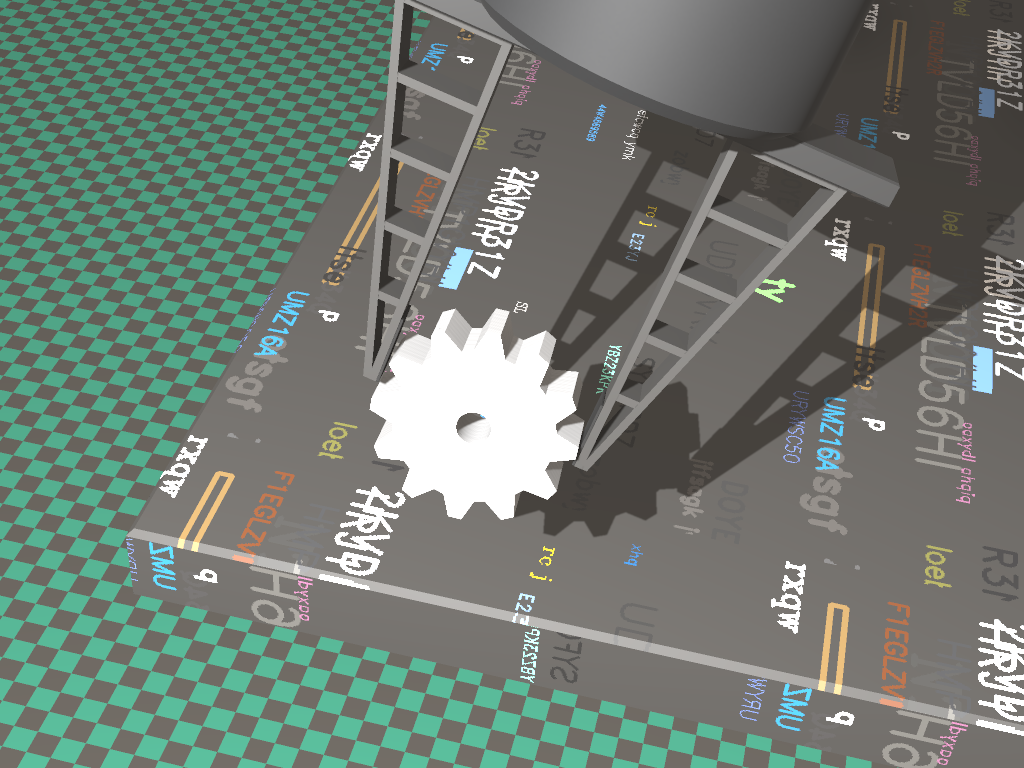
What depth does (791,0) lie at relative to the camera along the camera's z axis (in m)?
0.308

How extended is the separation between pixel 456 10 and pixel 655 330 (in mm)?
88

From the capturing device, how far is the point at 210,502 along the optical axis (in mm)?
496

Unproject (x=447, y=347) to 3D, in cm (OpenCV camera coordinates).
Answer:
(-1.5, -0.9, 37.9)

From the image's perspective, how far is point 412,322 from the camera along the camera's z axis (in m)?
0.570

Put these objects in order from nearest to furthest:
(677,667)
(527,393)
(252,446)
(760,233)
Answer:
(760,233) < (527,393) < (677,667) < (252,446)

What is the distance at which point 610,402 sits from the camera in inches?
15.01

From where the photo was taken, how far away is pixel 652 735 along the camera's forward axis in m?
1.613

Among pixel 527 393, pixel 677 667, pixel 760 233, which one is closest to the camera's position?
pixel 760 233

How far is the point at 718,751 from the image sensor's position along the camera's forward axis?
5.259ft

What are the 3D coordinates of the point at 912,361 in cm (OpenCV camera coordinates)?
(14.3, -0.8, 57.1)

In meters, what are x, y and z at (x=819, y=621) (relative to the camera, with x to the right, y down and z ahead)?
(0.091, 0.070, 0.475)

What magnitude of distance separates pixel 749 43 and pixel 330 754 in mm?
1350

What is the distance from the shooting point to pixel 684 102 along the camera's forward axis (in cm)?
31.4

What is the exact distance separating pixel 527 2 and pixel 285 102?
7.317ft

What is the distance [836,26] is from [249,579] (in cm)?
25.5

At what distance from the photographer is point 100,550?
5.759ft

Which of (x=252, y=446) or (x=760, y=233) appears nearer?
(x=760, y=233)

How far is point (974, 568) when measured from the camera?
495 mm

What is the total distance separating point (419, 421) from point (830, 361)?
226mm

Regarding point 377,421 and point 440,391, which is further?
point 377,421

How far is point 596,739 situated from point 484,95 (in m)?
1.323
